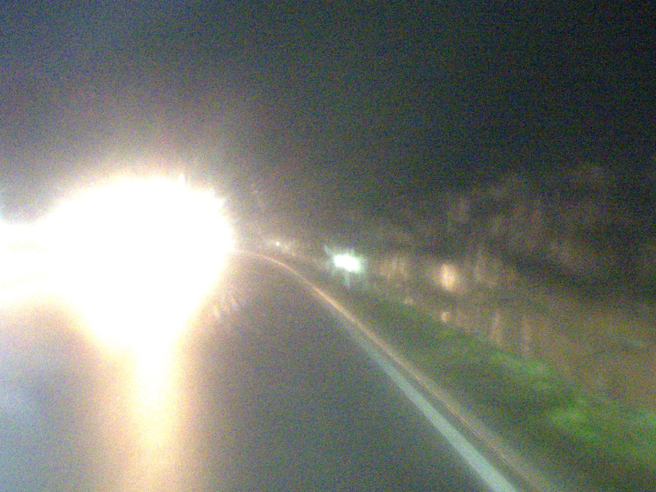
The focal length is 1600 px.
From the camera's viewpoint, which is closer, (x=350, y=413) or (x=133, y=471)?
(x=133, y=471)

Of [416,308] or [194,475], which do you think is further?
[416,308]

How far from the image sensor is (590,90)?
36195mm

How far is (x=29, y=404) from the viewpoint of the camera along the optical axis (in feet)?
44.8

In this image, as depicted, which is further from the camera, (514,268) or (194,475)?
(514,268)

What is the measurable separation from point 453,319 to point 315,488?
1347 centimetres

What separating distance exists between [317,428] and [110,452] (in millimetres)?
1963

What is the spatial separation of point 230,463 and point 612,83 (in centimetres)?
2534

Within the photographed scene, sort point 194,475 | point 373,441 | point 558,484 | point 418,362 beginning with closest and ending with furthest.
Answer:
point 558,484 < point 194,475 < point 373,441 < point 418,362

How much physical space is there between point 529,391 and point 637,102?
18.0m

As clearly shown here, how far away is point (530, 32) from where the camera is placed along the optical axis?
5014 centimetres

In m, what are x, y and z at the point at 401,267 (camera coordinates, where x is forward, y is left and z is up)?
(32.90, -1.52, -0.45)

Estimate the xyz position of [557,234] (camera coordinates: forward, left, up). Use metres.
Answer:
(15.46, -2.22, 0.11)

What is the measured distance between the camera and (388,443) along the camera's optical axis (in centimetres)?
1152

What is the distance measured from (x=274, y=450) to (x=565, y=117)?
1188 inches

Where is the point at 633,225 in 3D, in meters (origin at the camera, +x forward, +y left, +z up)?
(12.61, -2.40, 0.16)

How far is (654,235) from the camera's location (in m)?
12.2

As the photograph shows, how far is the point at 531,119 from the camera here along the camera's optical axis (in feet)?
152

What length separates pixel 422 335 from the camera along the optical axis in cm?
2115

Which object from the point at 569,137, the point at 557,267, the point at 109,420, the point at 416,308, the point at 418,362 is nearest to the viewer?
the point at 109,420

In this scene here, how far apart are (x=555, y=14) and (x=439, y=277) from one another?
58.2 ft

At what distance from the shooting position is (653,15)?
28885mm

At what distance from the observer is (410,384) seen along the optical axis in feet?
52.8
